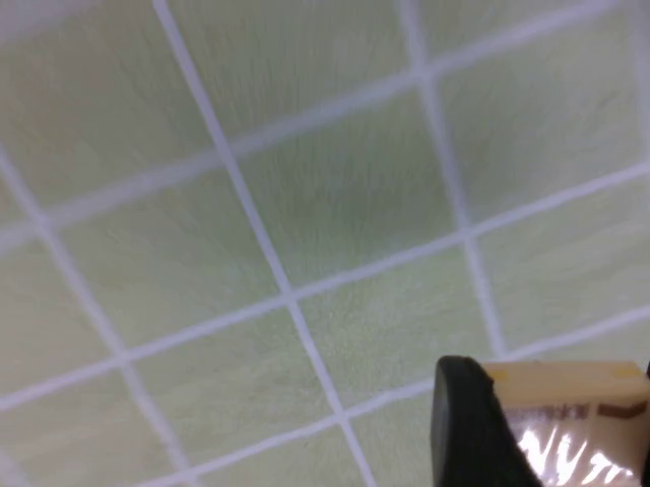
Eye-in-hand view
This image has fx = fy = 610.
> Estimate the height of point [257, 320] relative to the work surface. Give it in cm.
0.0 centimeters
